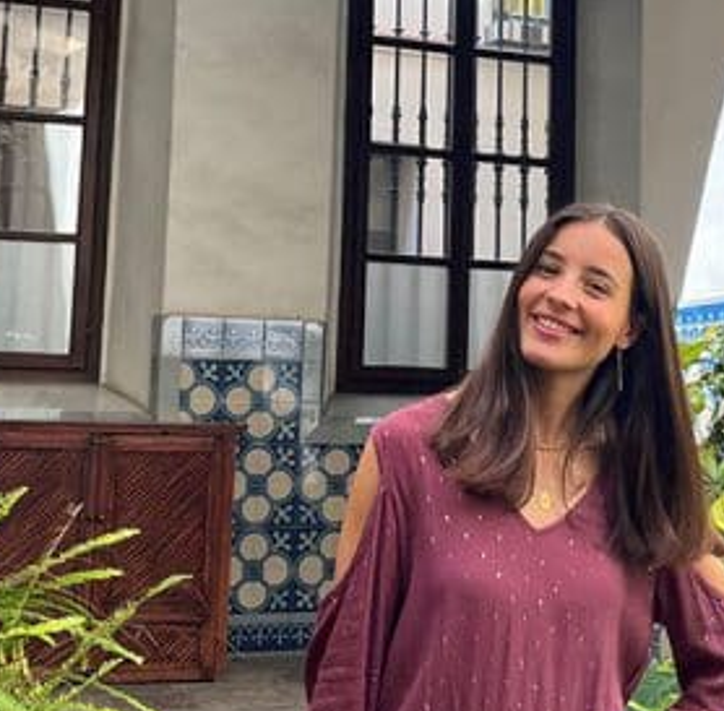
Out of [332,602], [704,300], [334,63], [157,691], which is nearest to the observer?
[332,602]

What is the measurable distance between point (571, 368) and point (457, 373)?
567cm

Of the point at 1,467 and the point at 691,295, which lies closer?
the point at 691,295

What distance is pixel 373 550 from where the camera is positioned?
50.8 inches

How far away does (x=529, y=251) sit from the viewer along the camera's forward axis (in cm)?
139

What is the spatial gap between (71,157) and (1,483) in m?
1.95

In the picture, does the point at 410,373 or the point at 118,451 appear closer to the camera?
the point at 118,451

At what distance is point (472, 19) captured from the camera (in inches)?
285

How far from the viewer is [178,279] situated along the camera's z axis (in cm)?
624

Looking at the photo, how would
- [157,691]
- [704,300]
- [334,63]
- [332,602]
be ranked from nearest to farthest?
[332,602] < [704,300] < [157,691] < [334,63]

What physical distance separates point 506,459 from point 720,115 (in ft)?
9.29

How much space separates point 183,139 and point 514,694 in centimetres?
537

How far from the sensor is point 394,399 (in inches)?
270

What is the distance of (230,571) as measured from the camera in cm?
613

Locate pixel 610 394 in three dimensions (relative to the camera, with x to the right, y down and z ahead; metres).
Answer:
(0.29, 0.05, 1.42)

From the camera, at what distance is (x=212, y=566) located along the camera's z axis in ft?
18.7

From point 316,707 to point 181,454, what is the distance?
453 centimetres

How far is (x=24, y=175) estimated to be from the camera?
6.64m

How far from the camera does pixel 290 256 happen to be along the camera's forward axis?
644 cm

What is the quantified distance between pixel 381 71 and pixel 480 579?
618cm

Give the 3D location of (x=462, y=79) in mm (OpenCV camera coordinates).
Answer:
(579, -1567, 7189)

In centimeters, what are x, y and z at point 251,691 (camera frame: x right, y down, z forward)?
(-49, 150, 552)

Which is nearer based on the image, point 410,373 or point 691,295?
point 691,295
